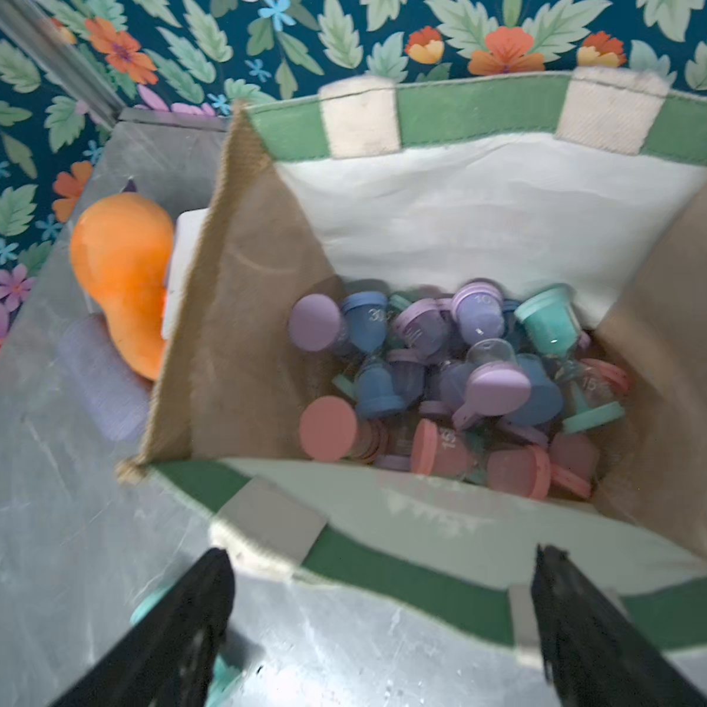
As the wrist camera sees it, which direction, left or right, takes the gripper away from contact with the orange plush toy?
right
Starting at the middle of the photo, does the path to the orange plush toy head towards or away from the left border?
towards
